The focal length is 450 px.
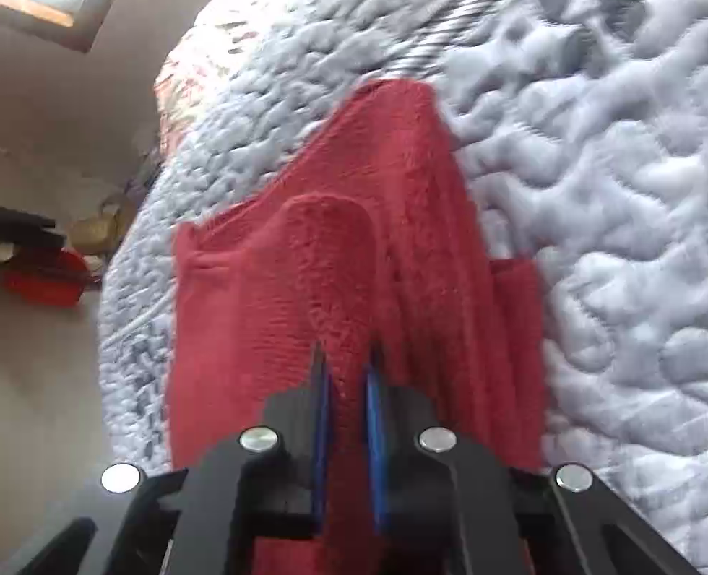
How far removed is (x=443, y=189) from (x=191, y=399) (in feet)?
0.634

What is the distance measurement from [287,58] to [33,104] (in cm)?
243.7

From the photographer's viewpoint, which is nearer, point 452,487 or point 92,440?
point 452,487

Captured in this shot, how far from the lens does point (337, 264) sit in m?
0.125

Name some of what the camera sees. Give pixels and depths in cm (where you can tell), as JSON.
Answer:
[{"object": "quilt", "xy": [706, 206], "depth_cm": 9.2}, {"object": "red sweater", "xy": [272, 321]}]

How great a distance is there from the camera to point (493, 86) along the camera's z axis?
0.488 feet

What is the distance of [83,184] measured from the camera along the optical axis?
2.314m

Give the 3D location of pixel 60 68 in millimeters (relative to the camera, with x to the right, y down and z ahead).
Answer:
(-1465, -1051, 1637)

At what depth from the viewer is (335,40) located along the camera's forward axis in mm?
207

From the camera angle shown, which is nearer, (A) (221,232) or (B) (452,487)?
(B) (452,487)

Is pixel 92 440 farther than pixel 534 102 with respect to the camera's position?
Yes

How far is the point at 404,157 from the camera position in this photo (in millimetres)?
162

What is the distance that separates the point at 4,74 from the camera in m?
1.528

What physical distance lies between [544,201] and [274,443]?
116 millimetres

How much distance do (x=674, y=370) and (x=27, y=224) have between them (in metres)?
2.184

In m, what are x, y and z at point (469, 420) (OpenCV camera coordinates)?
(0.036, 0.042, 0.130)

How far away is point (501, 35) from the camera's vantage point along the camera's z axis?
14.1 cm

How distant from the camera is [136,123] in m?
2.132
